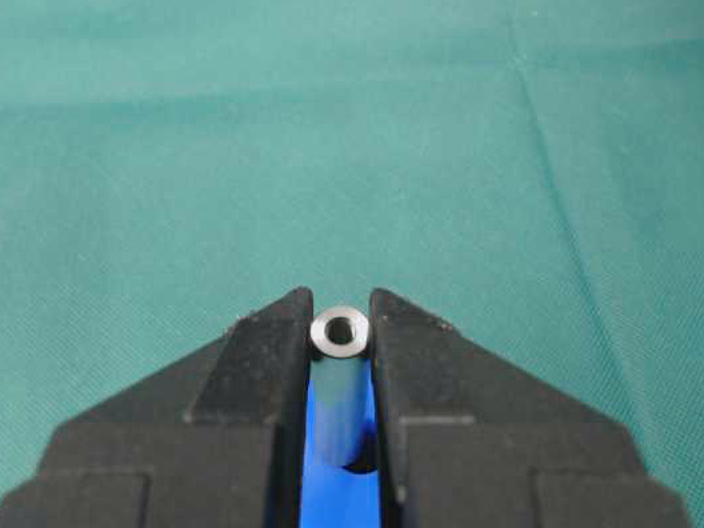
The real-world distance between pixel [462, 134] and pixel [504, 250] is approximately 52 millimeters.
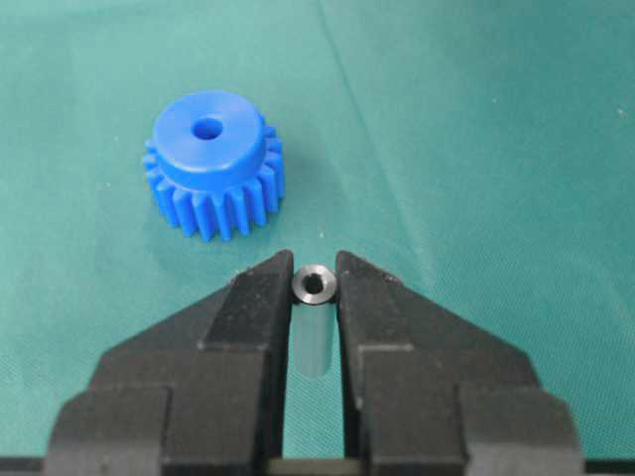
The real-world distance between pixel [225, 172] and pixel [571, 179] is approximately 174 millimeters.
